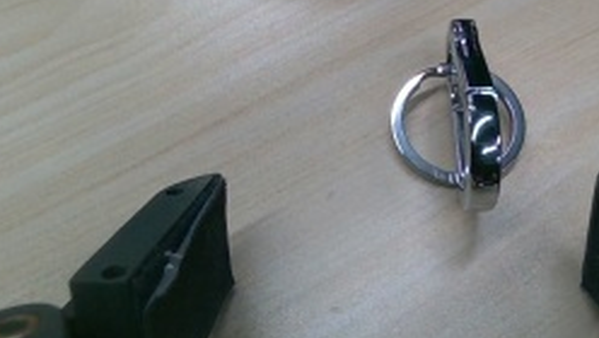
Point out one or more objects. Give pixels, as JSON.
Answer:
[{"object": "clip", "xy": [462, 119]}]

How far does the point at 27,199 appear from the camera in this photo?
12.2cm

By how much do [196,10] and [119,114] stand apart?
3.7 cm

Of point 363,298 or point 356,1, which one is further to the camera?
point 356,1

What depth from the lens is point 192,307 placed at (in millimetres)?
77

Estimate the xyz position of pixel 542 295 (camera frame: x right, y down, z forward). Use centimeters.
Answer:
(4.9, 2.6, 10.0)

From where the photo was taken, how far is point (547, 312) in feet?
0.32

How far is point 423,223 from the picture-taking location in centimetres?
11.0

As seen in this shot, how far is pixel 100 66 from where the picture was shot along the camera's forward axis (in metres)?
0.14

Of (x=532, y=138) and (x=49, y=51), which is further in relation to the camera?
(x=49, y=51)

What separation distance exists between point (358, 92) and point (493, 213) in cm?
4.4

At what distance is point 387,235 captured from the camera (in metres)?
0.11

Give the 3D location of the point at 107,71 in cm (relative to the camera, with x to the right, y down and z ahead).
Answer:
(-4.8, -2.5, 13.8)

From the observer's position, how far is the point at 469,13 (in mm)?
139

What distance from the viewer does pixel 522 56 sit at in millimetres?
130

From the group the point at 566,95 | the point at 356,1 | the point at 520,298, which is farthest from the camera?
the point at 356,1

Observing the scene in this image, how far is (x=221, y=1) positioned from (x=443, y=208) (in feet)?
0.28

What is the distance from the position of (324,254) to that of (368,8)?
0.234ft
